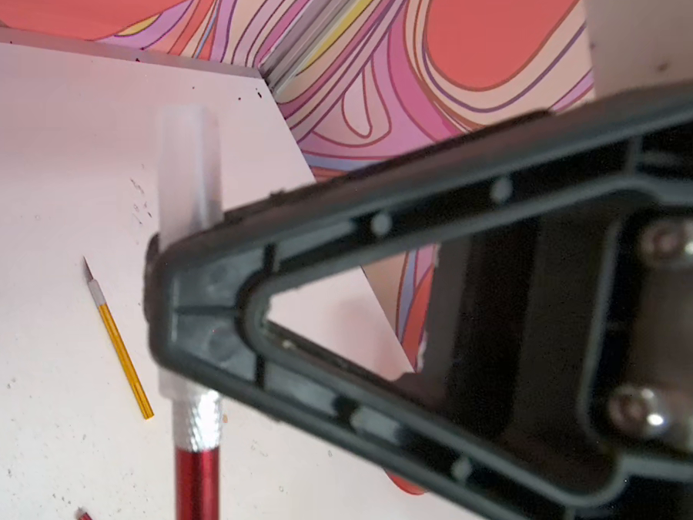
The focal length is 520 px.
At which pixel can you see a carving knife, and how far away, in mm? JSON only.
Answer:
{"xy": [195, 497], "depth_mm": 72}

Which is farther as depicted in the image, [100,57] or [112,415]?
[100,57]

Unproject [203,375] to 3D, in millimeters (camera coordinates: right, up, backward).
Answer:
(-20, -15, -68)

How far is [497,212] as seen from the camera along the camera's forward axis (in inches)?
3.21

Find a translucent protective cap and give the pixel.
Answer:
(188, 162)

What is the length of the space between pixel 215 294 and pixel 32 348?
327mm

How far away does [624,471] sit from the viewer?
84mm

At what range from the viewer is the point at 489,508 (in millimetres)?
81

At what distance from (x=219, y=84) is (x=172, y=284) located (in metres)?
0.65

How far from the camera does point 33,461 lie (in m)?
0.29

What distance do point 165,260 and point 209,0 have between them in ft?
2.11

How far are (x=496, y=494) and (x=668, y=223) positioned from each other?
0.04 m

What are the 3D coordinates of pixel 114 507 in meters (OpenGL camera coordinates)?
(-0.157, -0.160, -0.316)

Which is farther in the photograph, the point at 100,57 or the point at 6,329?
the point at 100,57

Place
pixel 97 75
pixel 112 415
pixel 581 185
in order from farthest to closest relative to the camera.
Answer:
pixel 97 75 → pixel 112 415 → pixel 581 185

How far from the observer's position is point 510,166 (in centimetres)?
7.9

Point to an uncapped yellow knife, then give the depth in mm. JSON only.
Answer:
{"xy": [119, 344], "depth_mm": 375}

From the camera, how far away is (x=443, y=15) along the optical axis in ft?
2.27

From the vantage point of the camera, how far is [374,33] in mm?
736

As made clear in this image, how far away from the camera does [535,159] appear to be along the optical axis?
3.14 inches
